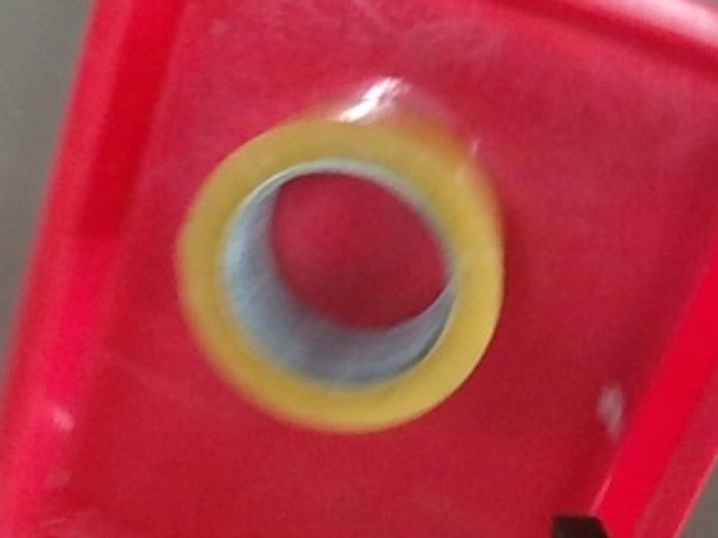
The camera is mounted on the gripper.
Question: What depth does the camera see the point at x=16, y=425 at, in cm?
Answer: around 40.5cm

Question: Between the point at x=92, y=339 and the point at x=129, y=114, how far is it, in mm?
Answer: around 104mm

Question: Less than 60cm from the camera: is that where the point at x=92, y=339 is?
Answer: yes

